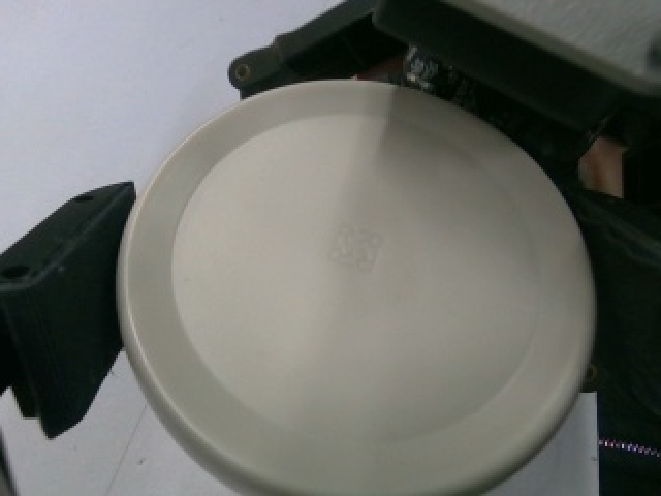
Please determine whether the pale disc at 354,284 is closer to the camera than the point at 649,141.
Yes

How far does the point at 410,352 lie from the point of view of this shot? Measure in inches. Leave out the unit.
2.7

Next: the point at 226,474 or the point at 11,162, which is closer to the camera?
point at 226,474

